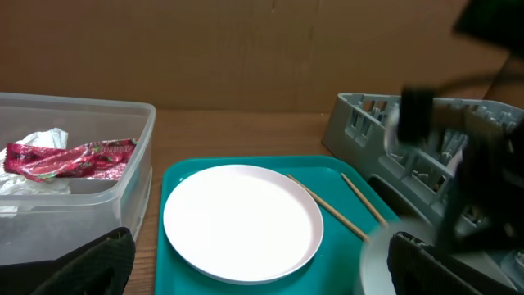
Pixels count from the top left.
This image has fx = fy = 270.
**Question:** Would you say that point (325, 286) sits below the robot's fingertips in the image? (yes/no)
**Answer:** Yes.

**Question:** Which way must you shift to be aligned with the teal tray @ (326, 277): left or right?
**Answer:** Right!

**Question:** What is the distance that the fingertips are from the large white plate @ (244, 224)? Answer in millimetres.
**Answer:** The fingertips are 235 mm from the large white plate @ (244, 224).

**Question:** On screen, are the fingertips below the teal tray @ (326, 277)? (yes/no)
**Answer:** No.

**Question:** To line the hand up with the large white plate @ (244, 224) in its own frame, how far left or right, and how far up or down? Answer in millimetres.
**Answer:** The sideways and vertical offset from the gripper's axis to the large white plate @ (244, 224) is 22 mm to the left and 151 mm down.

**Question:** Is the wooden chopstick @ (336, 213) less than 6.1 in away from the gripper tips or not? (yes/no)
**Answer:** No.

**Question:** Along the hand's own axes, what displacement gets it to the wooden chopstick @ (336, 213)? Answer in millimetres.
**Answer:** The fingertips will meet the wooden chopstick @ (336, 213) after a gripper-frame move of 100 mm to the right, 166 mm down and 215 mm forward.

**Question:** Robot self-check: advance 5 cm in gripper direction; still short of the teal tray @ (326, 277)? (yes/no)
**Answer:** Yes.

